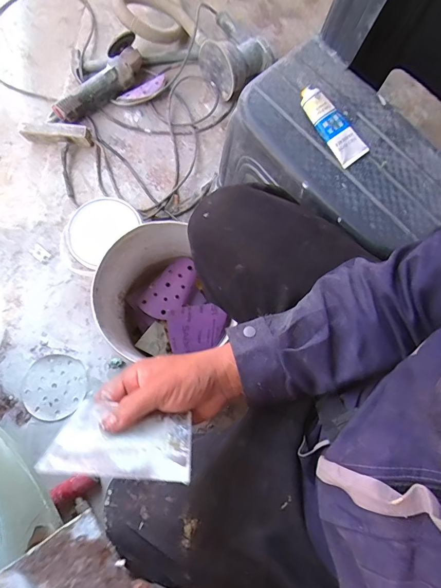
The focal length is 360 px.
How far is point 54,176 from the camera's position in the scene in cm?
92.7

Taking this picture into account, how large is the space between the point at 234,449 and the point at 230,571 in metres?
0.144

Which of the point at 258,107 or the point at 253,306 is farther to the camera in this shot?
the point at 258,107

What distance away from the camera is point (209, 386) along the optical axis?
386 millimetres

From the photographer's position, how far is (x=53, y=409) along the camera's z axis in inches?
31.61

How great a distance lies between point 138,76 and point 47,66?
272 mm

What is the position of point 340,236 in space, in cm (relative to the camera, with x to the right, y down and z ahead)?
(16.7, -8.0, 50.6)

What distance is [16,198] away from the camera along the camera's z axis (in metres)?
0.925

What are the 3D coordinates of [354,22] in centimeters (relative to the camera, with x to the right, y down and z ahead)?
(22.0, -44.7, 59.8)

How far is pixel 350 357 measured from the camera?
388mm

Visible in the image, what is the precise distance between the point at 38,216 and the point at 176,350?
510 mm

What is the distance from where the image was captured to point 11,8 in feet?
3.534

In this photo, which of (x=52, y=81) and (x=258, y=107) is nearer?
(x=258, y=107)

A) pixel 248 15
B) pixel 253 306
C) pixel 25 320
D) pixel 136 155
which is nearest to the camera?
pixel 253 306

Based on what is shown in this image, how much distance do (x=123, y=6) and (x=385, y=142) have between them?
0.781 meters

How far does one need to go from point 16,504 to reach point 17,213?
0.710m

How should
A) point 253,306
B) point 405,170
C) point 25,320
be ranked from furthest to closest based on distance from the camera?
point 25,320
point 405,170
point 253,306

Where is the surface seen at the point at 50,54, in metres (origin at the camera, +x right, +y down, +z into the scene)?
(-0.480, -0.674, 1.024)

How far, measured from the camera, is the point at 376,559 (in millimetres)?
269

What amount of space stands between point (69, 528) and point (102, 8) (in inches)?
50.92

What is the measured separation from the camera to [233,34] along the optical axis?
1.002 m

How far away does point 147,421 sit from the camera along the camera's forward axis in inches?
14.57

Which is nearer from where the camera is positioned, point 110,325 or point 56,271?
point 110,325
